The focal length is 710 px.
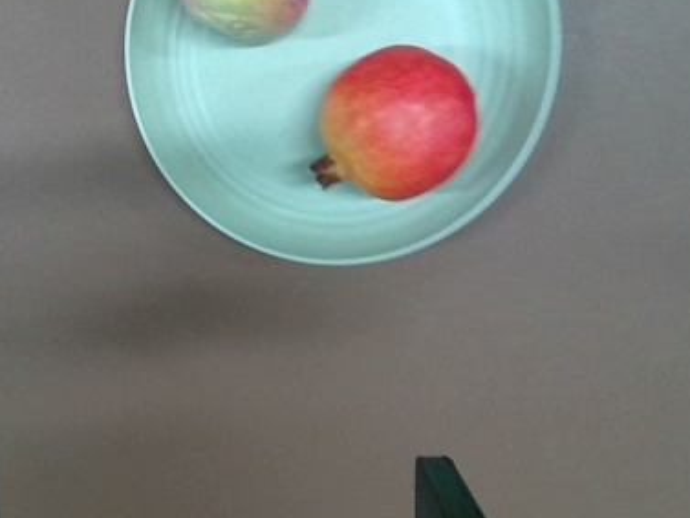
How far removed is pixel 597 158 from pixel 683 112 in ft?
0.159

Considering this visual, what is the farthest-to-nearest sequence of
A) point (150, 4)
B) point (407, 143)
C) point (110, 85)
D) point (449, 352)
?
point (449, 352)
point (110, 85)
point (150, 4)
point (407, 143)

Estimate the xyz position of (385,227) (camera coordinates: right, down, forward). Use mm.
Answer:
(21, -18, 397)

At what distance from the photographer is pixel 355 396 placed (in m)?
0.434

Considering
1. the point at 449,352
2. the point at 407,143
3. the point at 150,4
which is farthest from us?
the point at 449,352

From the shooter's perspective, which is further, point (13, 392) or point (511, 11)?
point (13, 392)

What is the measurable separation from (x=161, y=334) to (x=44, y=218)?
0.327 feet

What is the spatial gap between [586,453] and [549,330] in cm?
7.9

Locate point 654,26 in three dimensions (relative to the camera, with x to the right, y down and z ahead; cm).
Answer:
(16.0, -12.2, 38.3)

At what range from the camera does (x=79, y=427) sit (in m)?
0.441

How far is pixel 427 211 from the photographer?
39.3cm

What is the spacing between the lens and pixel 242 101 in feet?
1.281

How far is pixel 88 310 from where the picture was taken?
1.386 feet

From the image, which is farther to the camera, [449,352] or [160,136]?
[449,352]

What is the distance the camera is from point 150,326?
42.5 cm

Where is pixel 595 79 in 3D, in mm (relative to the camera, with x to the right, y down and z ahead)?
(132, -96, 390)

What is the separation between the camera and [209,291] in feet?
1.375

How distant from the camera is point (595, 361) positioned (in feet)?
1.403

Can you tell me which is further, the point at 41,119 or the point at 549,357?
the point at 549,357

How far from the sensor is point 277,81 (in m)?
0.389

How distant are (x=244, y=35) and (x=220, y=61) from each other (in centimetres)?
4.2

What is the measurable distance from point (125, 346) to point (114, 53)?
177mm

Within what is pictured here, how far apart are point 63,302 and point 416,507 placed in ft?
1.075
